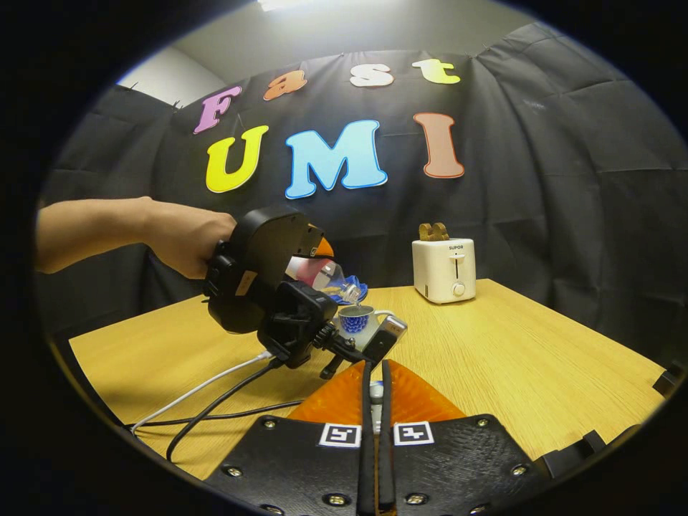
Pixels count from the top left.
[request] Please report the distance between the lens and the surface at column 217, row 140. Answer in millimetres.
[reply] Roughly 789 millimetres from the viewpoint.
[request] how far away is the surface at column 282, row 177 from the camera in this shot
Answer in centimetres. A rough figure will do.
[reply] I'd estimate 76 centimetres.
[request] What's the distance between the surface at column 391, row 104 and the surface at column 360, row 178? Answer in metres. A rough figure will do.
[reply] Best guess: 0.38 metres.
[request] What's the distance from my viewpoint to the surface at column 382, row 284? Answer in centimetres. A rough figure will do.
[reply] I'd estimate 75 centimetres.
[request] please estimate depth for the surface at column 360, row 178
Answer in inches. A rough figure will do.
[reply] It's about 28 inches away.
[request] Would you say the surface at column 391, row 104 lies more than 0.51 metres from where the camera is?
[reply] yes
